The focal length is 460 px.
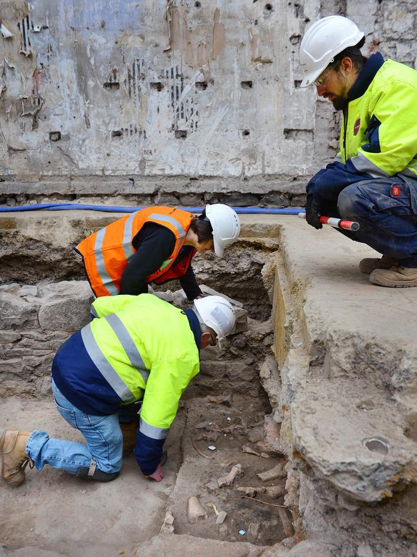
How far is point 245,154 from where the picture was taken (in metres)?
5.37

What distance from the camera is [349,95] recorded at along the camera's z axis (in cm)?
235

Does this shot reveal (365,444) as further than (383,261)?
No

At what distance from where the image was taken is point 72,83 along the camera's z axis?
211 inches

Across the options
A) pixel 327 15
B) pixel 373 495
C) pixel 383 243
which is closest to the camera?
pixel 373 495

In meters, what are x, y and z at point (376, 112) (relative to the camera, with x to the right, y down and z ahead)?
(0.79, -0.78, 2.17)

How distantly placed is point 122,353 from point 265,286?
1.85m

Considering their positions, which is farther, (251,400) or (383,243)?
(251,400)

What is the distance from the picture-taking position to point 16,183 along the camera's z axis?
18.4 ft

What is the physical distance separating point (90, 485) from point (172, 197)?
11.8ft

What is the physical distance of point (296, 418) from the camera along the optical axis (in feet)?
4.87

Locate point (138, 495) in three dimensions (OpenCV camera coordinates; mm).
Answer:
(-398, 1240, 2629)

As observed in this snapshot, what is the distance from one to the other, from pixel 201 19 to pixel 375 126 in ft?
12.1

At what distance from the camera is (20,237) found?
471 cm

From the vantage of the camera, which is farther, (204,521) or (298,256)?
(298,256)

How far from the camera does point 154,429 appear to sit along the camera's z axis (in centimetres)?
251

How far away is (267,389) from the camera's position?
11.2 ft

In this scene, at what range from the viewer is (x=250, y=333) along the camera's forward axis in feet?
12.8

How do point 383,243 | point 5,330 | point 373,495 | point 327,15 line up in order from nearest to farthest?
1. point 373,495
2. point 383,243
3. point 5,330
4. point 327,15

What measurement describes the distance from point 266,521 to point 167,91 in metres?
4.55

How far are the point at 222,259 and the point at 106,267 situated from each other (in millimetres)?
1471

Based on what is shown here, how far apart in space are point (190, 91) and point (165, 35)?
0.65 meters

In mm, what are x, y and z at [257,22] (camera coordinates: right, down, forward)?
(542, -2822, 5082)
